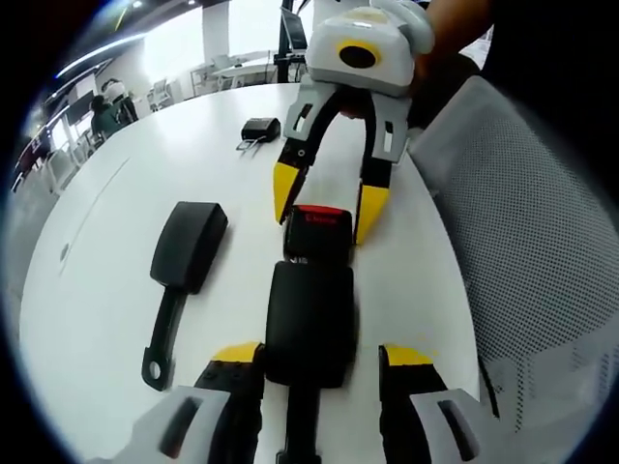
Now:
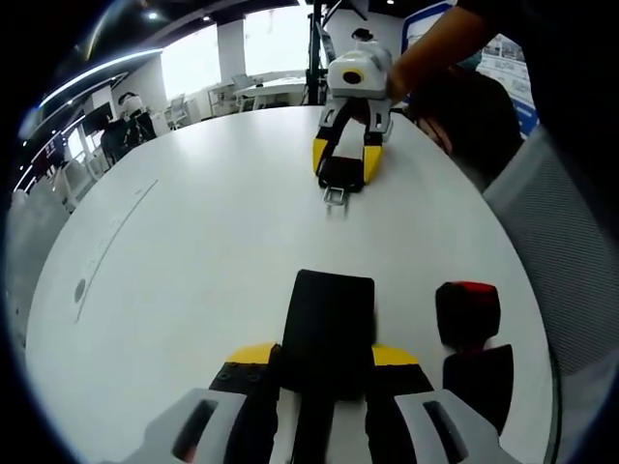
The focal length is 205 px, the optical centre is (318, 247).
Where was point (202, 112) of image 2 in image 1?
[185, 93]
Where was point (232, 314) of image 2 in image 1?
[147, 240]
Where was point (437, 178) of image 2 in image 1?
[356, 134]
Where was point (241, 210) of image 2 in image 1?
[173, 172]
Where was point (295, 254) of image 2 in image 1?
[195, 197]
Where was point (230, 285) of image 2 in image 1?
[151, 222]
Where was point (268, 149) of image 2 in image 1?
[211, 124]
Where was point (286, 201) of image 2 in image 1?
[205, 161]
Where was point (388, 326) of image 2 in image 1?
[241, 245]
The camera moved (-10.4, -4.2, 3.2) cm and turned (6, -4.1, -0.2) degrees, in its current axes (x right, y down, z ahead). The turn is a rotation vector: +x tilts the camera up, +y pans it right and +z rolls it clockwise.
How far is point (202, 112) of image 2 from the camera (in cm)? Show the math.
In image 1: (185, 93)
Lens distortion: too large to triangulate
Depth by eye ≈ 338.6 cm
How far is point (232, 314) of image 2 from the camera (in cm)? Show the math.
In image 1: (147, 240)
Lens distortion: too large to triangulate
Depth by eye ≈ 14.2 cm
